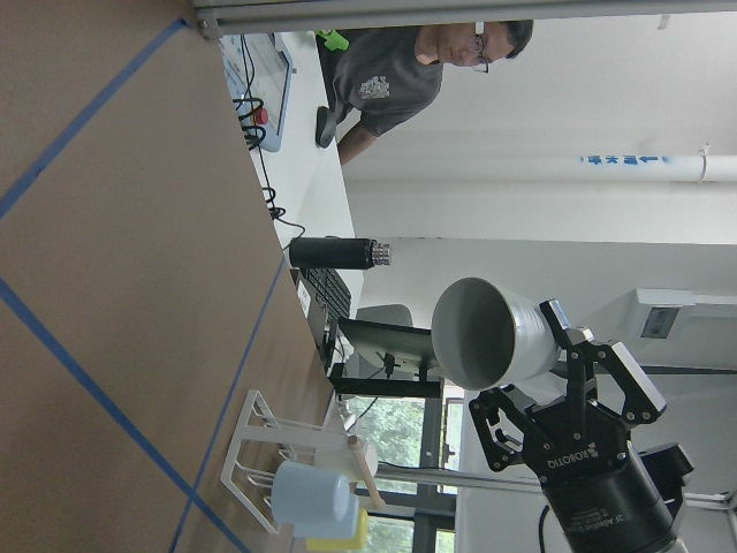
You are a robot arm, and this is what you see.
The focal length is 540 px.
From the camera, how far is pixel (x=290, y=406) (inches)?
36.8

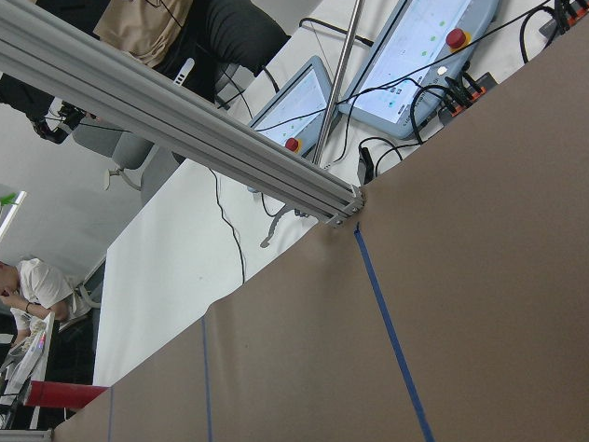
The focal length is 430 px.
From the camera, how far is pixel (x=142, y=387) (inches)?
37.5

